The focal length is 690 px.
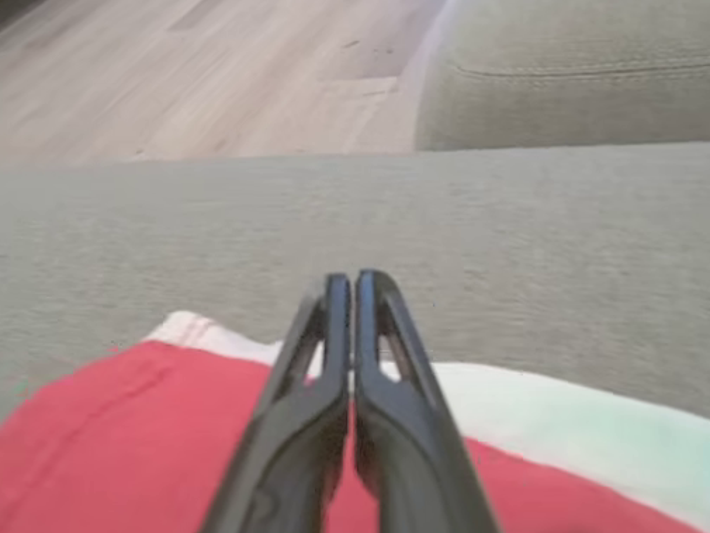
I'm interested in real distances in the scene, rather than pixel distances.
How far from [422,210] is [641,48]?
0.671 feet

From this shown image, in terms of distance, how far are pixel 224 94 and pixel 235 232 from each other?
1092mm

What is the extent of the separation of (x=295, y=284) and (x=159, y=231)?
89mm

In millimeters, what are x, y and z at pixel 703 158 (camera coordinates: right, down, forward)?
(126, -39, 250)

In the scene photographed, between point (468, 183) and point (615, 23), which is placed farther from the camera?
point (615, 23)

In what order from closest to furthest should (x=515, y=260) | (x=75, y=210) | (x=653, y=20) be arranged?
(x=515, y=260)
(x=75, y=210)
(x=653, y=20)

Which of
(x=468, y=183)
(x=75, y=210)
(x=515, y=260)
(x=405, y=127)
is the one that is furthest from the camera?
(x=405, y=127)

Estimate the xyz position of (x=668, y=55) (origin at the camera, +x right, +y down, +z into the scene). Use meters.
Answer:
(0.170, -0.114, 0.372)

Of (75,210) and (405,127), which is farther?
(405,127)

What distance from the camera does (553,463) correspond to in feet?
0.417

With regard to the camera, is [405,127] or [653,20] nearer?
[653,20]

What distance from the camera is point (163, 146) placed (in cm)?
121.7

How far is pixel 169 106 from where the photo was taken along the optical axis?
52.48 inches

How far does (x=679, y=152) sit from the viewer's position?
0.853 ft

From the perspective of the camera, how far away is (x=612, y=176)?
0.252 metres

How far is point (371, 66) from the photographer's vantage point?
1.230 m

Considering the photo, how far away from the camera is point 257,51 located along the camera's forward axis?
1425 mm

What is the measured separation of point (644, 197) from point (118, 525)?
18.9cm

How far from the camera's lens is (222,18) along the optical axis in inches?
64.42

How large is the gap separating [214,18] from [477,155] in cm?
151.5

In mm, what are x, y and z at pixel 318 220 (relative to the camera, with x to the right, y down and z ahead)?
(-14, -18, 271)

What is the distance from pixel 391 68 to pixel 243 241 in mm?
995

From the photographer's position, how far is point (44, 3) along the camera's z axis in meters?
2.222
